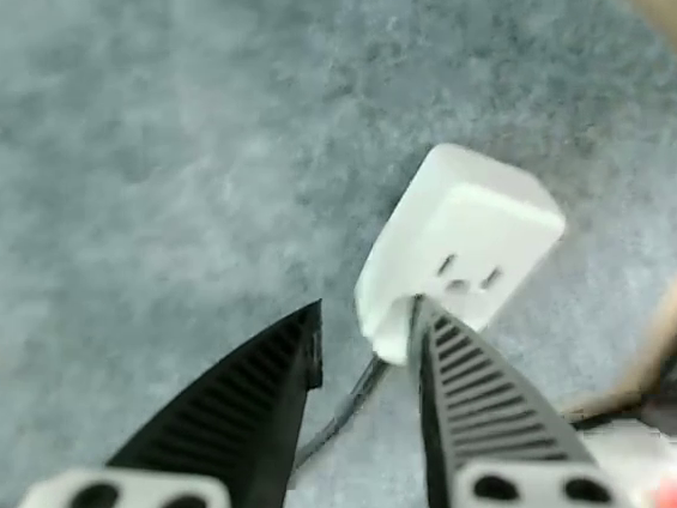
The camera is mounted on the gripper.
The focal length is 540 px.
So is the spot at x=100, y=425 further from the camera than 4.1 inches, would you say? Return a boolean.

true

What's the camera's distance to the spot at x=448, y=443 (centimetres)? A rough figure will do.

Close to 8 centimetres.

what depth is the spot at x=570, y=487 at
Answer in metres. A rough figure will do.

Looks like 0.07 metres.

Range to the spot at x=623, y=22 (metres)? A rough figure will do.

Roughly 0.10 metres.

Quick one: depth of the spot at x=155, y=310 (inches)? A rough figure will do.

About 5 inches from the camera.

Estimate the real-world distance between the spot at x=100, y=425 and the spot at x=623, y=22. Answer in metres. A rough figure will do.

I get 0.17 metres.

